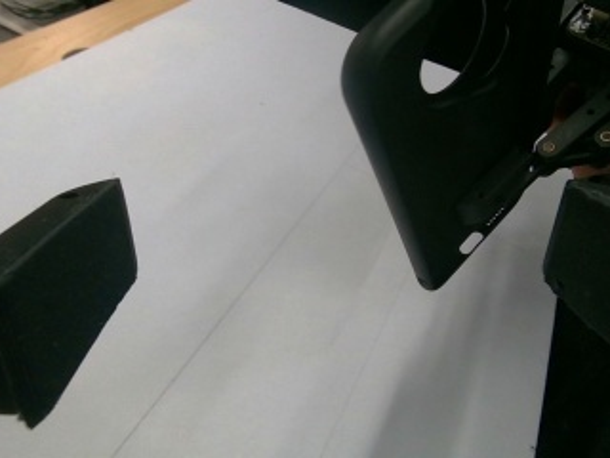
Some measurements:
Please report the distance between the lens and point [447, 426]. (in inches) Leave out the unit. 9.5
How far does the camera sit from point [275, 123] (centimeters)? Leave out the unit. 40.1
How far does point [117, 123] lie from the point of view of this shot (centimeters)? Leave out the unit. 36.9
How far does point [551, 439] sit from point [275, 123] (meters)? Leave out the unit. 0.330
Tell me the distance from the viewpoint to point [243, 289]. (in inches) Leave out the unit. 11.1
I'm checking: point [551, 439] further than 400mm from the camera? nope
